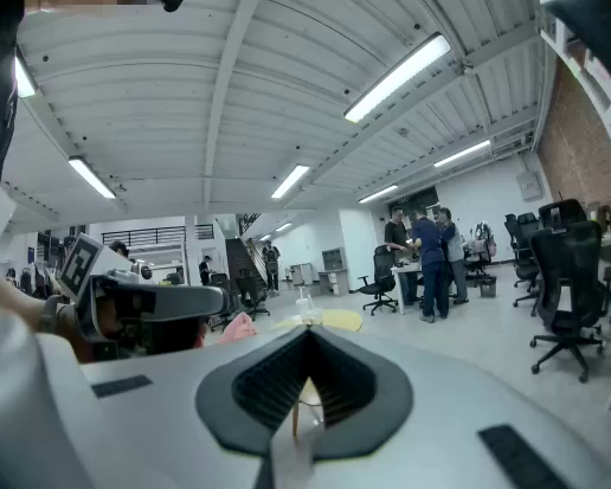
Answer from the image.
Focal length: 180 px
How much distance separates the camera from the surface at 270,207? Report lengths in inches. Approximately 176.6 in
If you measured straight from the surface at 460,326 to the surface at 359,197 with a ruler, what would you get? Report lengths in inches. Approximately 156.3 in
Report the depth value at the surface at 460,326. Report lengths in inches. Approximately 61.9 in
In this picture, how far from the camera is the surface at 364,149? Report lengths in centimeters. Approximately 292.1 cm
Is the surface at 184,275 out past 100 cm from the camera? Yes
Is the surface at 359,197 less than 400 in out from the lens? Yes
